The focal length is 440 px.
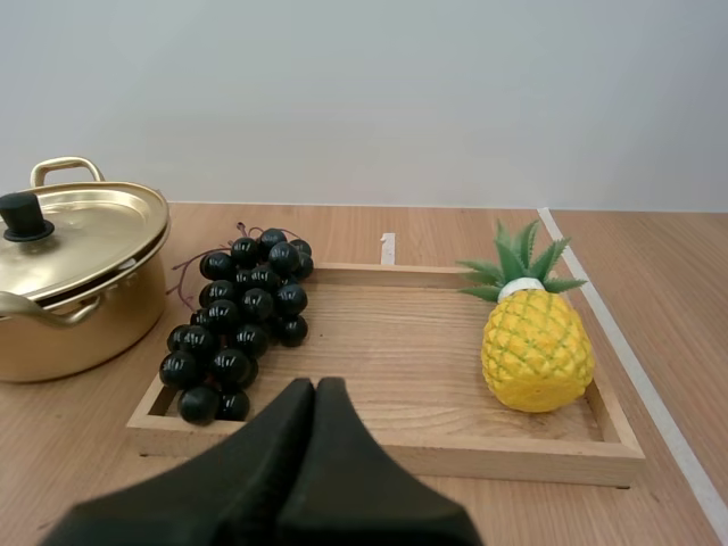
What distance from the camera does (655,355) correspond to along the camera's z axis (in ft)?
0.982

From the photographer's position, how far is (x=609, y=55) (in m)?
0.387

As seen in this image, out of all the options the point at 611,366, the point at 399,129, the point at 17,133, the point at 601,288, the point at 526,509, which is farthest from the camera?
the point at 17,133

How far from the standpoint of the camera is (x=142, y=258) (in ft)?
0.919

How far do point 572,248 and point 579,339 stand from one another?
0.214 meters

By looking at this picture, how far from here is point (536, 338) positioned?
223mm

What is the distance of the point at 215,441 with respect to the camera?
23.2cm

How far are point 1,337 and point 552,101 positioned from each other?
459mm

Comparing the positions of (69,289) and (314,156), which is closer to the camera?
(69,289)

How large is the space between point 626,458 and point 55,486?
290 mm

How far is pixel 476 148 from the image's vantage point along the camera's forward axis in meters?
0.445

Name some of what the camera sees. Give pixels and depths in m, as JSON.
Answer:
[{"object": "grapes", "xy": [237, 322], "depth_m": 0.260}, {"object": "small yellow toy pineapple", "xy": [535, 340], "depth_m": 0.223}, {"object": "pot", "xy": [69, 286], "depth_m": 0.243}]

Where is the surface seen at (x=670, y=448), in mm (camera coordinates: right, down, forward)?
(168, 95, 242)

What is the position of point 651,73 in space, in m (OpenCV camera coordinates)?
(0.255, -0.183, 0.394)

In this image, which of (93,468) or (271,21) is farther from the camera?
(271,21)

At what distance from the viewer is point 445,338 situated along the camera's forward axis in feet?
1.001

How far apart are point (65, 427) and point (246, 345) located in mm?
119

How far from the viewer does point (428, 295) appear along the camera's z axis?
34.3cm
